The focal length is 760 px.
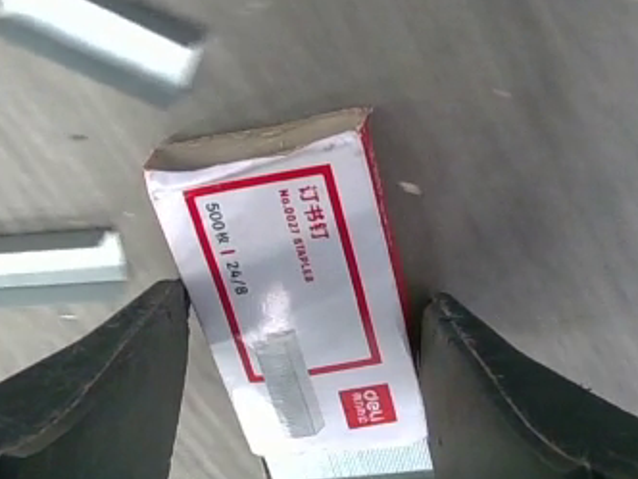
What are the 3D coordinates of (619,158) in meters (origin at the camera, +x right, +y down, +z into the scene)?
(0.053, -0.014, 0.133)

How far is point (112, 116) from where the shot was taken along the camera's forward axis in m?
0.139

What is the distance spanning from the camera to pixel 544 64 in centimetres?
12.6

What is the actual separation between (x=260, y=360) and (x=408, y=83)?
0.192ft

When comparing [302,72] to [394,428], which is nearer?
[302,72]

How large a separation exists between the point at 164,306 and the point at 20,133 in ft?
0.152

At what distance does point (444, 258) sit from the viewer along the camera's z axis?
0.481 feet

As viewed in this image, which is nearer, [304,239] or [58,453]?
[58,453]

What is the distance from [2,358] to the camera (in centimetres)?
17.2

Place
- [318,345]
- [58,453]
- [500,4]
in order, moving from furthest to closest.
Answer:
[318,345], [500,4], [58,453]

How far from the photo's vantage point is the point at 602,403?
8.9cm

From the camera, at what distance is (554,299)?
0.148 m

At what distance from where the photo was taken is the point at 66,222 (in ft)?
0.499

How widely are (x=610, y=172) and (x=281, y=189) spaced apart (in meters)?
0.059

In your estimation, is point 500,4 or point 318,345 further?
point 318,345

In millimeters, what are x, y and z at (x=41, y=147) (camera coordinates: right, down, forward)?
(-54, -18, 144)

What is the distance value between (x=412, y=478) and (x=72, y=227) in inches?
3.60

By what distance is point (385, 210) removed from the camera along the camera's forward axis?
13.2cm

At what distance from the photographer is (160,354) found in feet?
0.403

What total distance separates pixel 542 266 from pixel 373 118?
0.145 ft

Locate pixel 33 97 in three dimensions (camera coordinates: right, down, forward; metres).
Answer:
(-0.053, -0.027, 0.139)

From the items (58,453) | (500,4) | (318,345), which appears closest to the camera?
(58,453)

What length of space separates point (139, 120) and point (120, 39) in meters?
0.016
